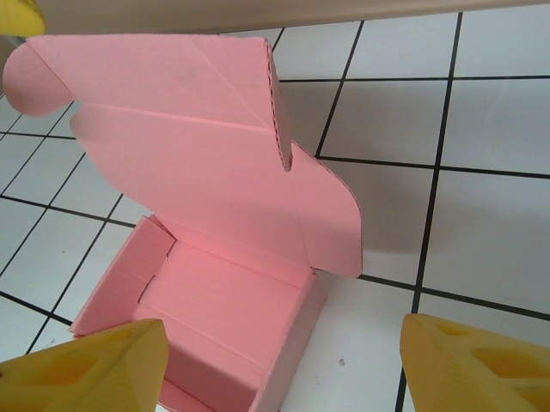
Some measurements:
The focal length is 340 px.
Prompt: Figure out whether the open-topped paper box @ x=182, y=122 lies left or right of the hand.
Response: Left

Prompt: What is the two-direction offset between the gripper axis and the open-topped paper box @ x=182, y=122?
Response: 43 mm left, 40 mm up

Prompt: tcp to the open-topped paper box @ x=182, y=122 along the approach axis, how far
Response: 84 mm

